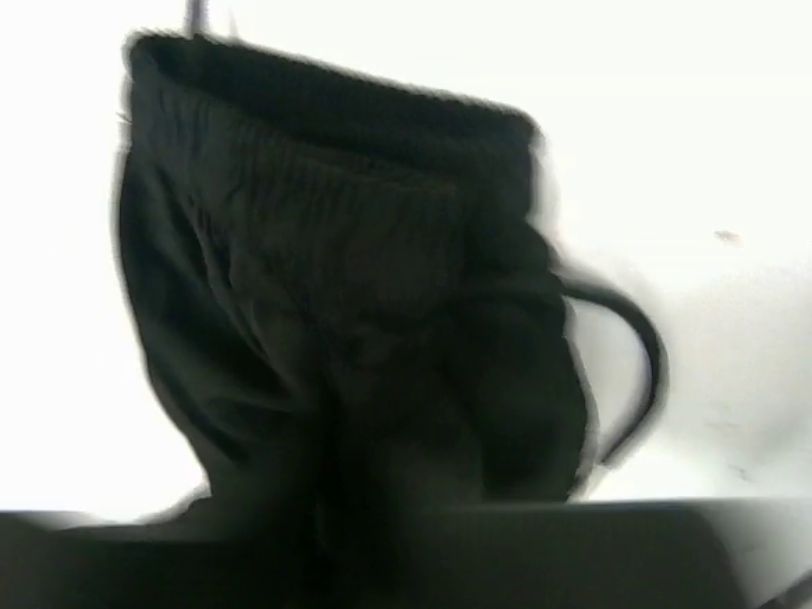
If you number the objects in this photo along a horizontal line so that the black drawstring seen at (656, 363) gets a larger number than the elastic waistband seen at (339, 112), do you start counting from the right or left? left
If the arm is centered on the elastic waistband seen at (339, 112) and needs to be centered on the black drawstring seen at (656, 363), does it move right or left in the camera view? right
